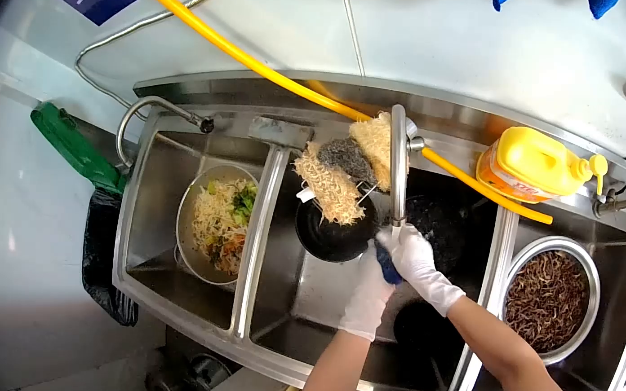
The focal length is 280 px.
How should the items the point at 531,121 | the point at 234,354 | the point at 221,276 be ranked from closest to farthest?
the point at 531,121
the point at 234,354
the point at 221,276

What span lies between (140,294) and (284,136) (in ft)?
2.041

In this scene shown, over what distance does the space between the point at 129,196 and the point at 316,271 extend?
2.149ft

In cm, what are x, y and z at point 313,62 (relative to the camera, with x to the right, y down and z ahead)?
(-0.9, -26.2, 50.1)

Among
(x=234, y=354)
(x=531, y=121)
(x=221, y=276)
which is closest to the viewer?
(x=531, y=121)

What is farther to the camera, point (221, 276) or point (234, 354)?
point (221, 276)

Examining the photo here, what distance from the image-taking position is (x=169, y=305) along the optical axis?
63.9 cm

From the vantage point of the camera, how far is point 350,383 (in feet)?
1.132

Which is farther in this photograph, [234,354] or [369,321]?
[234,354]

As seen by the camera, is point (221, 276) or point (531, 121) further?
point (221, 276)

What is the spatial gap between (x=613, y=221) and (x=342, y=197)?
0.641 metres

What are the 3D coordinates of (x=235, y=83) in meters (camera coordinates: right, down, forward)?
(-0.211, -0.292, 0.661)

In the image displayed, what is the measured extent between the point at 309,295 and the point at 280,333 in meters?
0.211

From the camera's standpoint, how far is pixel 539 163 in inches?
10.91

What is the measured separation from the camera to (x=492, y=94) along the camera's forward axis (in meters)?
0.349

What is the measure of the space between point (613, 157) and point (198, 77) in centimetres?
96.4

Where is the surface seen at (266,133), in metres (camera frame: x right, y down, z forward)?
(-0.104, -0.135, 0.593)

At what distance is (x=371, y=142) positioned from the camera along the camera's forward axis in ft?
1.211

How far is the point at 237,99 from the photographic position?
65.6cm

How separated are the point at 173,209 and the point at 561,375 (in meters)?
1.420

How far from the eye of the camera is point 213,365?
1.203 metres

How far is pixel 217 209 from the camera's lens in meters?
0.918

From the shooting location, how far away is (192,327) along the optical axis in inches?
23.75
